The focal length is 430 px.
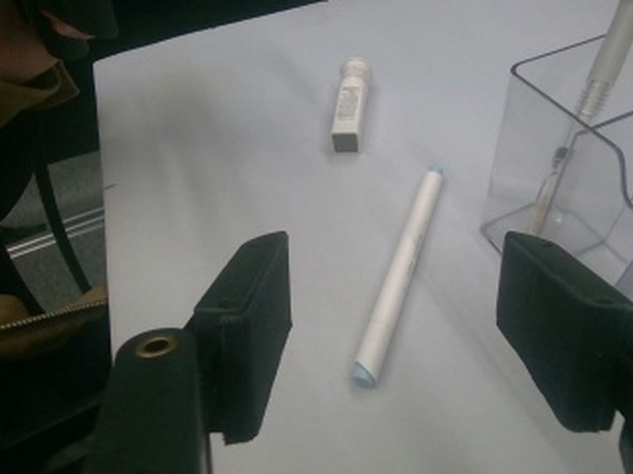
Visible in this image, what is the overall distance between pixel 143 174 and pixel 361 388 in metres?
0.22

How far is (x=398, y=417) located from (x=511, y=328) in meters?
0.12

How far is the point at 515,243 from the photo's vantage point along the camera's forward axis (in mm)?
86

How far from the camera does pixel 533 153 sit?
6.93 inches

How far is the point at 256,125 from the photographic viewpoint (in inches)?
13.49

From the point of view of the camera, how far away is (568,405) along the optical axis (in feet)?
0.23

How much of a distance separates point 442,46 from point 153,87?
26.5 cm

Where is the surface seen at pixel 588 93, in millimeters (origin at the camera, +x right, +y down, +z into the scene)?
(122, -65, 183)

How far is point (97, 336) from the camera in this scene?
0.918 ft

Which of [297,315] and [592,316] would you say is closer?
[592,316]

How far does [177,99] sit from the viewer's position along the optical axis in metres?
0.38

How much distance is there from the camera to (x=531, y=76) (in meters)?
0.18

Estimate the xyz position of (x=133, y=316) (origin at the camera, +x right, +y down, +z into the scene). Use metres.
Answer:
(-0.099, 0.044, 0.242)

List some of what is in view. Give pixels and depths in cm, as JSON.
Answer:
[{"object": "pen", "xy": [400, 277], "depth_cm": 22.2}]

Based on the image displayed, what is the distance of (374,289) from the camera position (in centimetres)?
23.2

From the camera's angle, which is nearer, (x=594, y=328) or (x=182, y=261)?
(x=594, y=328)

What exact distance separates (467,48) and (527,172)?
24.5 centimetres

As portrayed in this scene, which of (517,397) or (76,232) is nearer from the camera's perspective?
(517,397)
